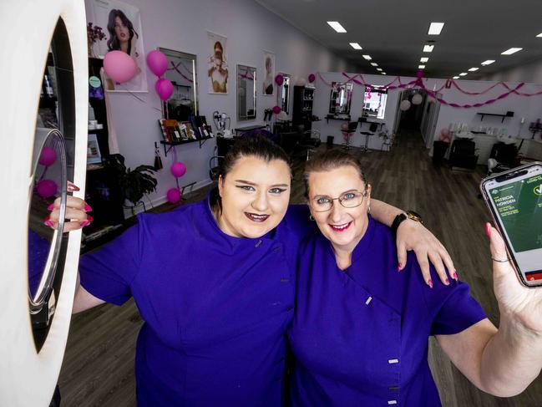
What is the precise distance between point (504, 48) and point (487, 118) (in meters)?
2.04

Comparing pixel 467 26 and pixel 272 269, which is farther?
pixel 467 26

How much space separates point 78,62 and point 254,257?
2.47ft

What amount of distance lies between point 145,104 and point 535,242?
15.0ft

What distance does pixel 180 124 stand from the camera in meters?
4.79

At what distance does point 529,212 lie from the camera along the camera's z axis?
66cm

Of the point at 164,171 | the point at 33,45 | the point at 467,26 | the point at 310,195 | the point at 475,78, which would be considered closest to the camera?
the point at 33,45

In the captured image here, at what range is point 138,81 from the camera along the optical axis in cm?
402

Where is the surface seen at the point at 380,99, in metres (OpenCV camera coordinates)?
(4.12, -3.90, 10.84)

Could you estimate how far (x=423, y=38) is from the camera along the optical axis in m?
8.20

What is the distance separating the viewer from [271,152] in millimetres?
1109

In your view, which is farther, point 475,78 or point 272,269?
point 475,78

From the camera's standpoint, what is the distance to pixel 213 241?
1039mm

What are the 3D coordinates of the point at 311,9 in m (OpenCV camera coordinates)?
(0.94, -4.45, 6.61)

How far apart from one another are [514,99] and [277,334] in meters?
11.6

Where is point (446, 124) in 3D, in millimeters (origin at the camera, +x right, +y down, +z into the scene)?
(6085, -2753, 9992)

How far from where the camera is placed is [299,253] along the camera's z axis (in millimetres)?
1206

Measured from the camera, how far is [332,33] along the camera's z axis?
29.6ft

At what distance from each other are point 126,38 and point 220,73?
2.20 meters

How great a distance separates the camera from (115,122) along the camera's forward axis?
3.82m

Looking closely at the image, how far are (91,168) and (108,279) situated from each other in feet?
9.11

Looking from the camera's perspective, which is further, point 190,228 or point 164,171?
point 164,171

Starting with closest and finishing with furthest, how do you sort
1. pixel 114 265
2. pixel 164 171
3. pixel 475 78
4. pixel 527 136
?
pixel 114 265 → pixel 164 171 → pixel 527 136 → pixel 475 78
